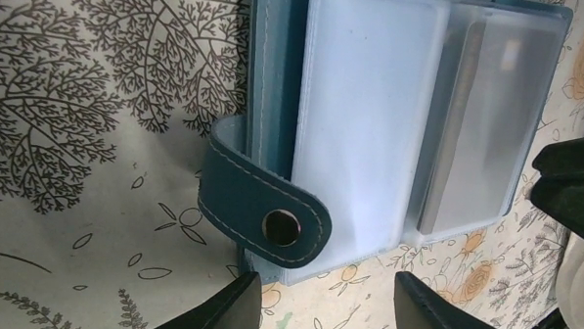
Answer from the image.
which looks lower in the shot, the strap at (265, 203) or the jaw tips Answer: the jaw tips
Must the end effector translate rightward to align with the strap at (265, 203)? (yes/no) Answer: no
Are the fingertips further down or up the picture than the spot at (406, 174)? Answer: down
